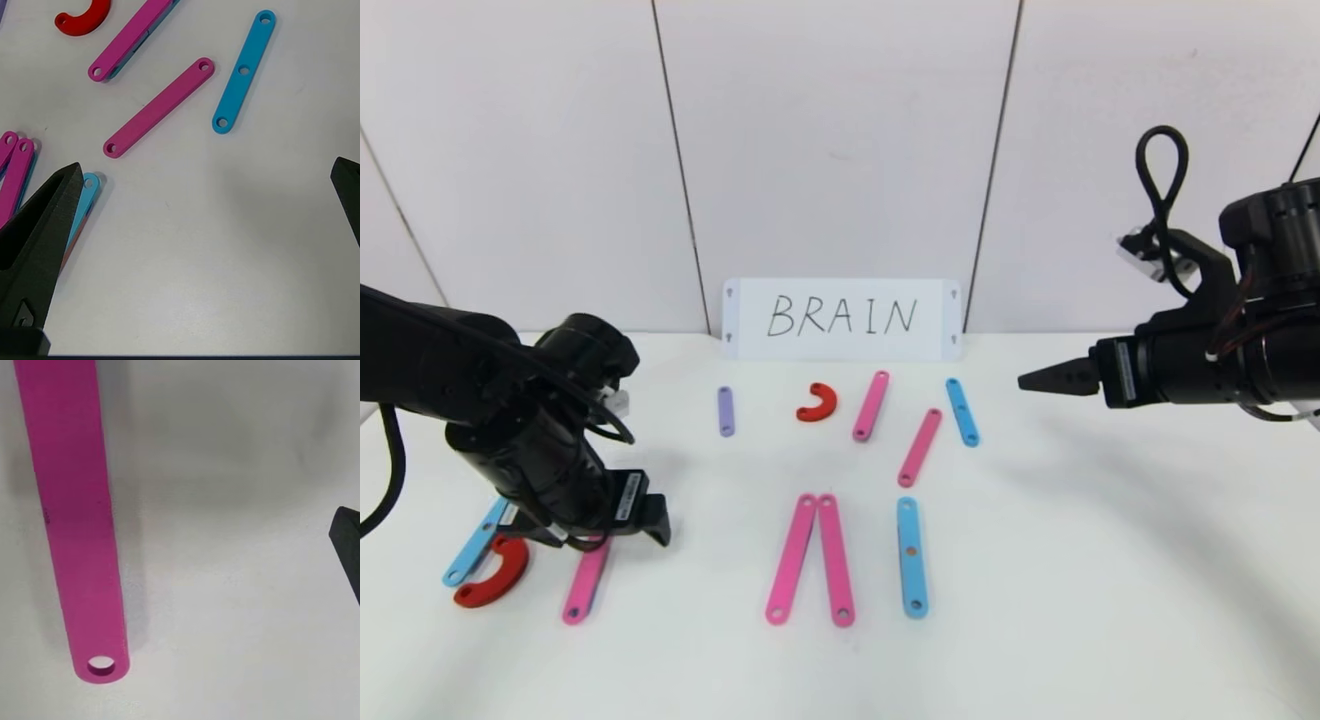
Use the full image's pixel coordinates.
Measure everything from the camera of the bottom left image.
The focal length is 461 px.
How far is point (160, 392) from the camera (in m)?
0.126
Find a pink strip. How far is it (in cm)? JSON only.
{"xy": [68, 488], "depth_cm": 12.8}
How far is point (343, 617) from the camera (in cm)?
16.8
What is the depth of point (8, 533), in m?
0.146
